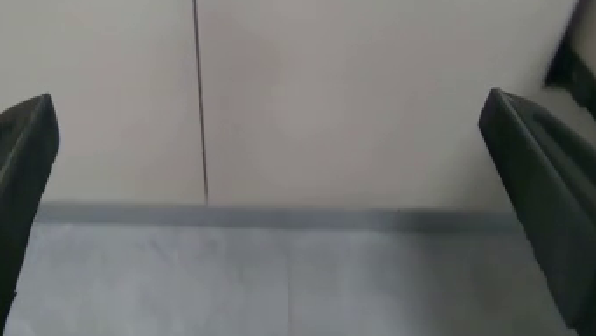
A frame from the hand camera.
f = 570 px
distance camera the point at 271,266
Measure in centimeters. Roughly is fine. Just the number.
85
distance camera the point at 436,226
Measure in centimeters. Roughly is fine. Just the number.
91
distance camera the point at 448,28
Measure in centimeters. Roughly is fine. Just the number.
60
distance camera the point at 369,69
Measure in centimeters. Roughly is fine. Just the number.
63
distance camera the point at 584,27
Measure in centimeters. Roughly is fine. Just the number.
61
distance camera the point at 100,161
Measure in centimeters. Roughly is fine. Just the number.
71
